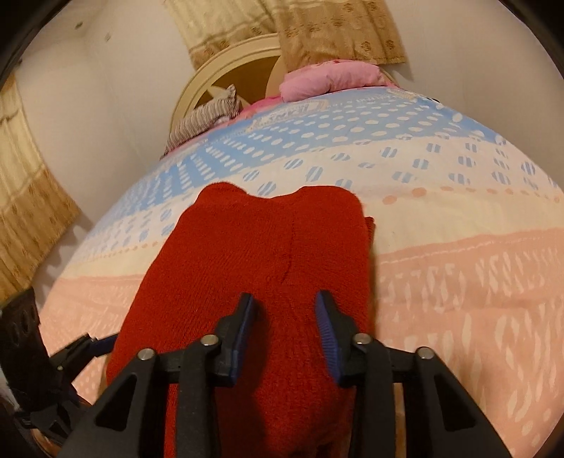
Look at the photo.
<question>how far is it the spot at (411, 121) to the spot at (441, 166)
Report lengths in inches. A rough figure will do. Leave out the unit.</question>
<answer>8</answer>
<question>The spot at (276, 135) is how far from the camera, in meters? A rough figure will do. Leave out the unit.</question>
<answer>0.49</answer>
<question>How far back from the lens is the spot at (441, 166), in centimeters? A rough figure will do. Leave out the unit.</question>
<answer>20</answer>
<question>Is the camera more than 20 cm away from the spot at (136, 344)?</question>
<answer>No.</answer>
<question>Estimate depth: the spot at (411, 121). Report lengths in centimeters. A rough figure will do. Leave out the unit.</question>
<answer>33</answer>
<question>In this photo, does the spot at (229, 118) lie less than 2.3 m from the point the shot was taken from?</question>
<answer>Yes.</answer>
